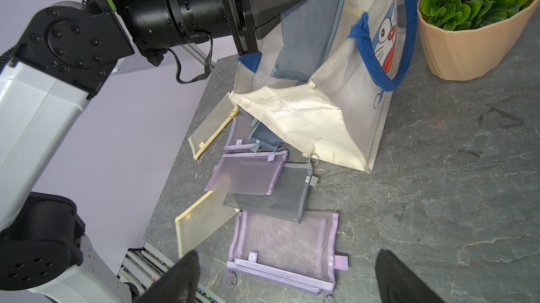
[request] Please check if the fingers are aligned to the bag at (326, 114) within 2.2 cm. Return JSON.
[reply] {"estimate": false}
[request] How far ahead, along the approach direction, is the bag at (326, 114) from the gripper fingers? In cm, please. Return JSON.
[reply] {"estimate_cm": 19.9}
